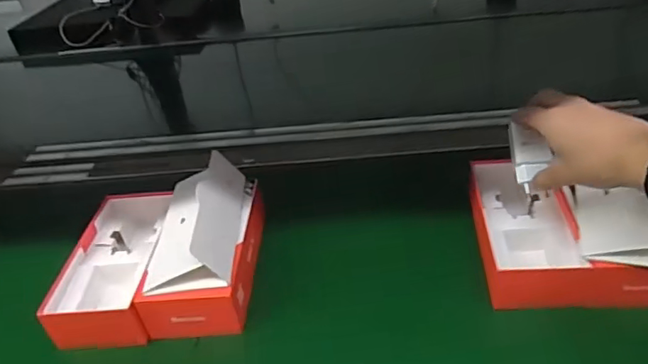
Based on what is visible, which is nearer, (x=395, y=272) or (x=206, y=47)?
(x=395, y=272)

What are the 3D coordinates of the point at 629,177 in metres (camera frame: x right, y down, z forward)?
(0.226, -0.003, 0.379)

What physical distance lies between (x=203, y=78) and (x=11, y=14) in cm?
153.9

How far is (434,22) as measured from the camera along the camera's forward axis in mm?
1158

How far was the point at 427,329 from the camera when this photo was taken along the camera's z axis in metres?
0.565

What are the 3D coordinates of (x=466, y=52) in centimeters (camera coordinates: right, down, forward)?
(32.7, -29.8, 119.4)

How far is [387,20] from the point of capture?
118.3 cm

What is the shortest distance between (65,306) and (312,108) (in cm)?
80.7

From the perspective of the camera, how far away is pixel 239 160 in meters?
0.767

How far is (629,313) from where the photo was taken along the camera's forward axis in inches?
20.09

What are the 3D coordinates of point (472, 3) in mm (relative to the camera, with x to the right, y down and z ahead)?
(331, -399, 1161)

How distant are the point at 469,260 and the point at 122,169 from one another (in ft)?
1.707

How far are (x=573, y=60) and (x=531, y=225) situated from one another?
0.674 m

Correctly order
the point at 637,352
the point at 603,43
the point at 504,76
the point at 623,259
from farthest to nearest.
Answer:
1. the point at 504,76
2. the point at 603,43
3. the point at 637,352
4. the point at 623,259

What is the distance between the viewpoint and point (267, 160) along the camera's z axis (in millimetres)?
778

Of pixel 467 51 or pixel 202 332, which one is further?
pixel 467 51

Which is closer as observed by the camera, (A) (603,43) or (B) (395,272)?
(B) (395,272)

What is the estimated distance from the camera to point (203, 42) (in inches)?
49.98

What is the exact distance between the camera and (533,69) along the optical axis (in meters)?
1.132

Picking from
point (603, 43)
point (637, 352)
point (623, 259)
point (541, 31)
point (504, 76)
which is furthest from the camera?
point (504, 76)

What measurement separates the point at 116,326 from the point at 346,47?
86.3 cm

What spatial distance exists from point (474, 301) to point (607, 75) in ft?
2.274

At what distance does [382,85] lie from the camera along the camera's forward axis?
4.015ft
